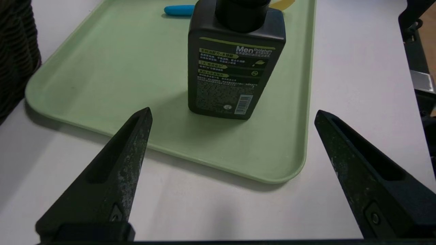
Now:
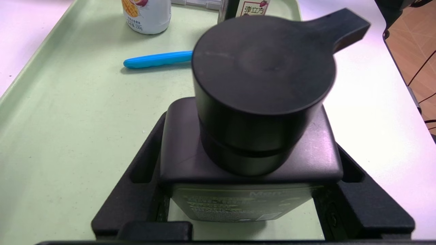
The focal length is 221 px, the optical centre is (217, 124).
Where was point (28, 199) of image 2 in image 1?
[92, 82]
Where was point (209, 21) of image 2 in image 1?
out of view
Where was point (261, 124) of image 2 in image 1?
out of view
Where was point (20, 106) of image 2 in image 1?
[92, 29]
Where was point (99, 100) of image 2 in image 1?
[144, 33]
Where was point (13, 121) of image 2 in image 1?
[88, 38]
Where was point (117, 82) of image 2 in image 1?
[157, 23]
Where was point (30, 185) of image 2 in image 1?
[94, 75]
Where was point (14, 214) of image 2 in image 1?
[84, 88]
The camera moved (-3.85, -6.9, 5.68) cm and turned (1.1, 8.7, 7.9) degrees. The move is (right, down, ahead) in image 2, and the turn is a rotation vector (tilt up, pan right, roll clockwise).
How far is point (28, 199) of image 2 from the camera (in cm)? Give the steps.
Match in image 1: (92, 82)
Lens distortion: small
Without the rotation = (92, 82) rotated by (-1.1, -8.7, -7.9) degrees = (39, 104)
Disparity in y = 104 - 199 = -95 px
Pixels from centre = 104 - 124 = -20 px
Depth = (focal length * move down - pixels from centre * move ahead) / disparity = (221 * (-6.9) - (-20) * 5.68) / (-95) = (-1524.9 - (-113.6)) / (-95) = -1411.3 / (-95) = 14.9 cm
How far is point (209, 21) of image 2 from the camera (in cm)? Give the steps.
Match in image 1: out of view, so can't triangulate
Depth ~ 27.4 cm
